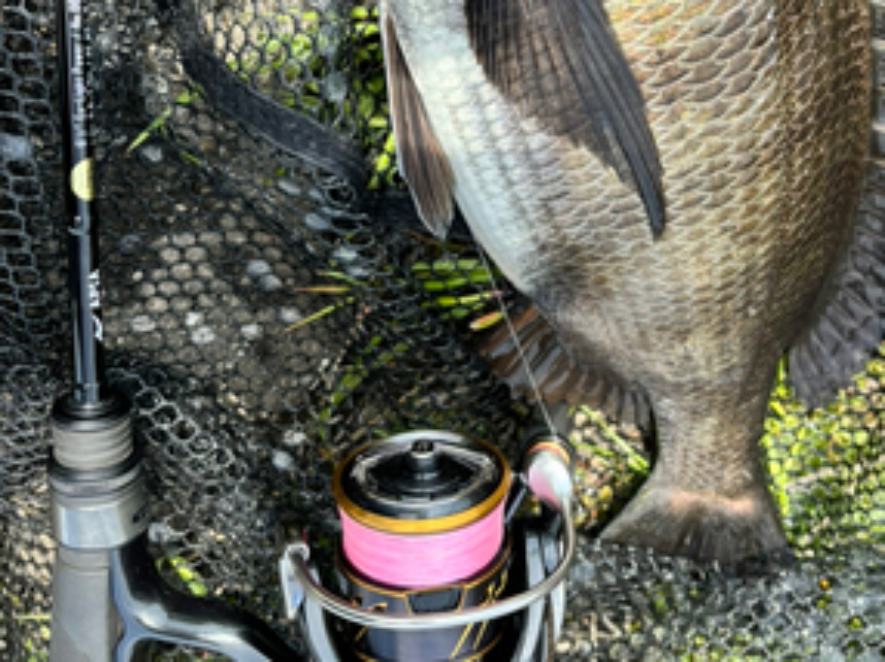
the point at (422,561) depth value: 514mm.
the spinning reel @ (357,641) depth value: 545mm.
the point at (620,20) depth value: 506mm.
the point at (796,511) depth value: 640mm.
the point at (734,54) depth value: 515mm.
